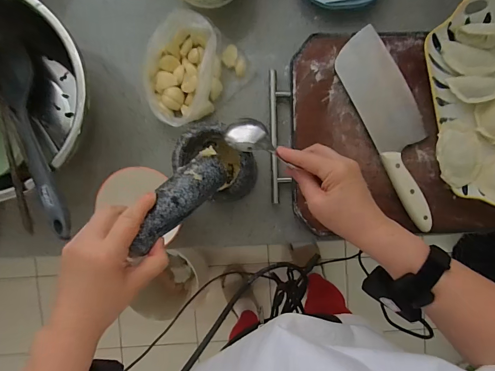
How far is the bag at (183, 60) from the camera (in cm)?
48.5
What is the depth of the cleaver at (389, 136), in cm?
48.7
